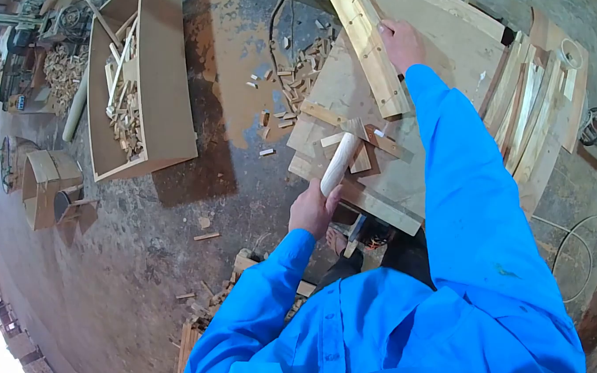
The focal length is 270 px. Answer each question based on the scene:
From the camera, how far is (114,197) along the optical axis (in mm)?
1903

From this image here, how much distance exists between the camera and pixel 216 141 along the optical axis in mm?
1594

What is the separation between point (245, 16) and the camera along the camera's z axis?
58.45 inches

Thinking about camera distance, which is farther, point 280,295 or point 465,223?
point 280,295

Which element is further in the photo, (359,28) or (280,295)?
(359,28)

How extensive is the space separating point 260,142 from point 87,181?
1908mm

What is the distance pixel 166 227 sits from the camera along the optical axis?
5.830 ft

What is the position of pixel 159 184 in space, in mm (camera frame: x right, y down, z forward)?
(-993, -29, 1760)

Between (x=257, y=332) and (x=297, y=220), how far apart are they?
0.808ft

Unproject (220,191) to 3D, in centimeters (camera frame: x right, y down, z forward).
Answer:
(-47.8, 2.9, 162.2)

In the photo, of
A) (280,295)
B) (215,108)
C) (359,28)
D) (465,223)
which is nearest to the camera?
(465,223)

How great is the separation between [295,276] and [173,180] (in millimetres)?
1507

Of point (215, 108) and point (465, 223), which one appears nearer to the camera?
point (465, 223)

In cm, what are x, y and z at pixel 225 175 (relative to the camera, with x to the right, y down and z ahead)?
(-43.9, -7.1, 160.0)

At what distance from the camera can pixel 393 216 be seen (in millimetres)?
589

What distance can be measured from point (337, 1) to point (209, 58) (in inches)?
50.64

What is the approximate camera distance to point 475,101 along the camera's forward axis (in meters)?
0.493

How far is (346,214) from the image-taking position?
912 mm

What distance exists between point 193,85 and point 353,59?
54.38 inches

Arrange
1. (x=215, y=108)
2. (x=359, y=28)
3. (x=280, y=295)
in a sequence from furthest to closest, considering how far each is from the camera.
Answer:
(x=215, y=108), (x=359, y=28), (x=280, y=295)

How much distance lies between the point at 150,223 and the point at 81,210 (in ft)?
3.641

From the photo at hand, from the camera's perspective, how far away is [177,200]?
1.722 metres

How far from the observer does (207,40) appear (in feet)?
5.120
